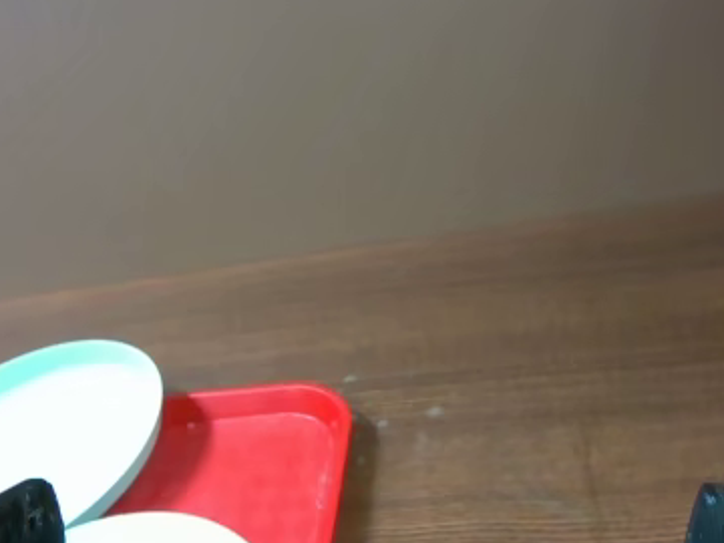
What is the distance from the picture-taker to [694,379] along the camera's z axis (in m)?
0.367

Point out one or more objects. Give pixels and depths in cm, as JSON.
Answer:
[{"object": "tray", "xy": [270, 467], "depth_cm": 37.1}]

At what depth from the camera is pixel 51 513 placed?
0.306 ft

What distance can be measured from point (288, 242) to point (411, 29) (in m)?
0.222

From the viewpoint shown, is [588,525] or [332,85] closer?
[588,525]

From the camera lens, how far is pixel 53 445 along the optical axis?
419 millimetres

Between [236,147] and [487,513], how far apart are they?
1.274 ft

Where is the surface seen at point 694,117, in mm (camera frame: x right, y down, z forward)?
(275, -127, 530)

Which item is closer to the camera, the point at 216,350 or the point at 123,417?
the point at 123,417

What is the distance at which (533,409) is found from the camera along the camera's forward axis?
372 mm

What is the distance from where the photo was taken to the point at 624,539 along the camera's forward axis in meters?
0.285

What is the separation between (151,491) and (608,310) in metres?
0.313

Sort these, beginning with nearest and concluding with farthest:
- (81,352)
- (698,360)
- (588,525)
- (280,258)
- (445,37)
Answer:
(588,525) → (698,360) → (81,352) → (445,37) → (280,258)

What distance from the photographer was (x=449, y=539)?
12.01 inches

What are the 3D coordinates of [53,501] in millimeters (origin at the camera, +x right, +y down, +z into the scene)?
(-44, 33, 94)

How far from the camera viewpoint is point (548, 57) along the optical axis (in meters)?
0.518

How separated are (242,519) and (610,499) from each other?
18.4 cm

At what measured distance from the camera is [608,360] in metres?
0.397
